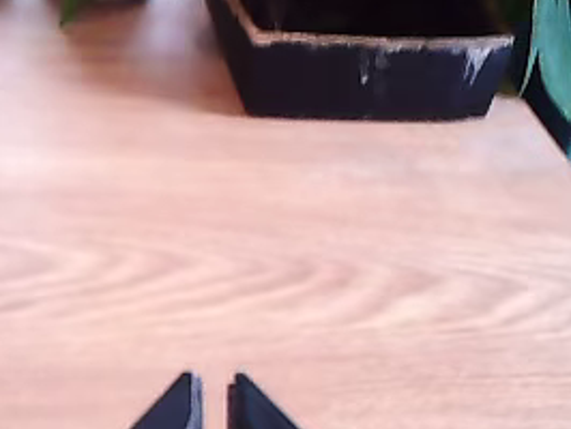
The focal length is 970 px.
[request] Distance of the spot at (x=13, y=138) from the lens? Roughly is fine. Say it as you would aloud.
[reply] Sixteen inches.
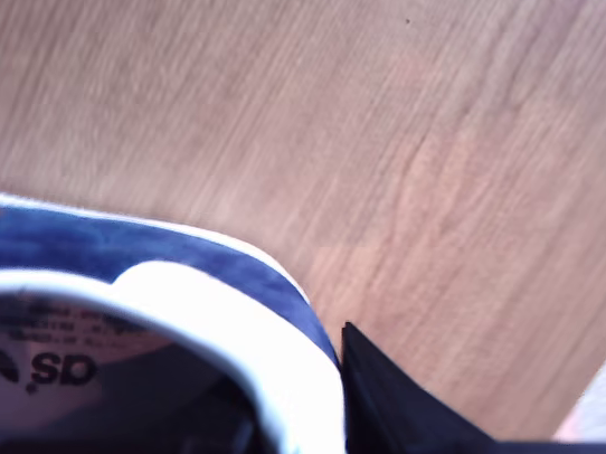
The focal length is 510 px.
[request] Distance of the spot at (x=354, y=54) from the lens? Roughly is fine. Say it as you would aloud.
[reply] Seven inches.
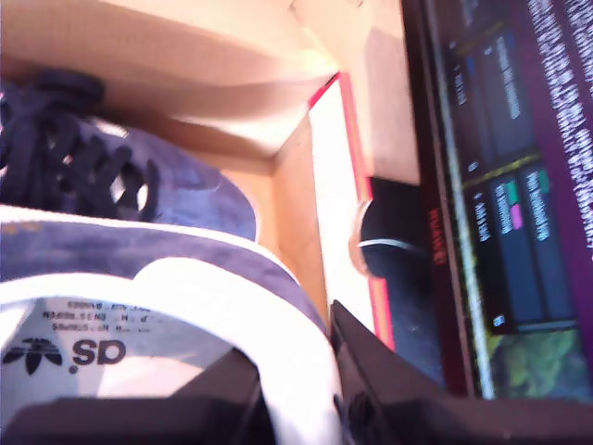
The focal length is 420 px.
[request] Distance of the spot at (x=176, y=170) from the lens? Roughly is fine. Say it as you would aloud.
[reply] Ten inches.
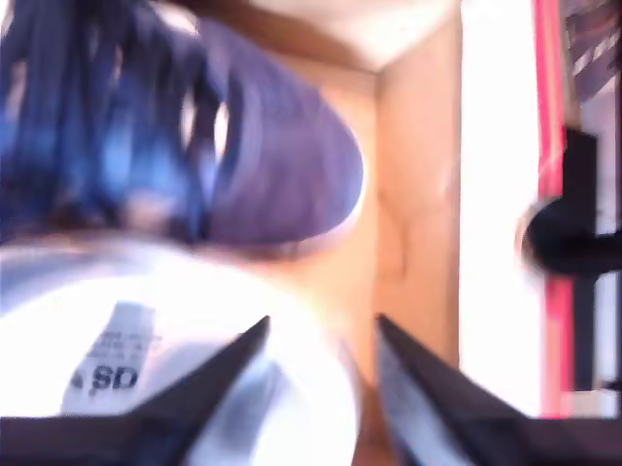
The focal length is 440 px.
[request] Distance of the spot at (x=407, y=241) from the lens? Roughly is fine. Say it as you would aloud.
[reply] Nine inches.
